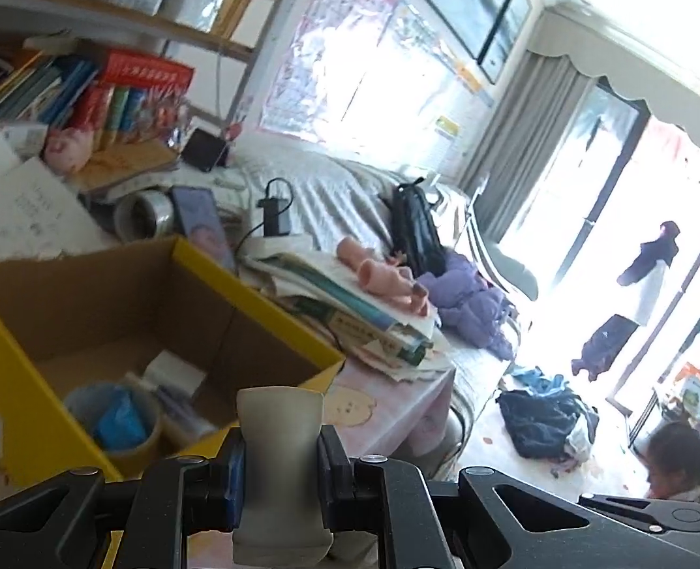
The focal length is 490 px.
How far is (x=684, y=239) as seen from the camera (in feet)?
10.841

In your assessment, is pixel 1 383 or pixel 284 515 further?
pixel 1 383

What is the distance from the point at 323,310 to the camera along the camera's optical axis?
0.693 meters

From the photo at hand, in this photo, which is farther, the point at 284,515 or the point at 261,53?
the point at 261,53

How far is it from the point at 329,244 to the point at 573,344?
2937mm

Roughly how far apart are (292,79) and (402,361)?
3.637 feet

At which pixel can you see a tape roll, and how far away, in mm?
(111, 418), 334 mm

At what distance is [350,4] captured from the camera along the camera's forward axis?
1457mm

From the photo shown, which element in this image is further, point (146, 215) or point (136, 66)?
point (136, 66)

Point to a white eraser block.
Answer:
(280, 457)

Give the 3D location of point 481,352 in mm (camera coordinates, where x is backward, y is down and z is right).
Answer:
(-1888, 261, 527)

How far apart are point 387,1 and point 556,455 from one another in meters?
2.378

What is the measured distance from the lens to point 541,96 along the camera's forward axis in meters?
3.405

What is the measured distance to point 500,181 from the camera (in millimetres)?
3631

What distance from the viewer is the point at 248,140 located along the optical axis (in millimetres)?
1419

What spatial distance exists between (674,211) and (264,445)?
166.75 inches

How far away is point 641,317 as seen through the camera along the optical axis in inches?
128.26

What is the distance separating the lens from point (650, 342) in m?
3.488

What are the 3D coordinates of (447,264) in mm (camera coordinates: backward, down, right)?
(-2113, -90, 430)
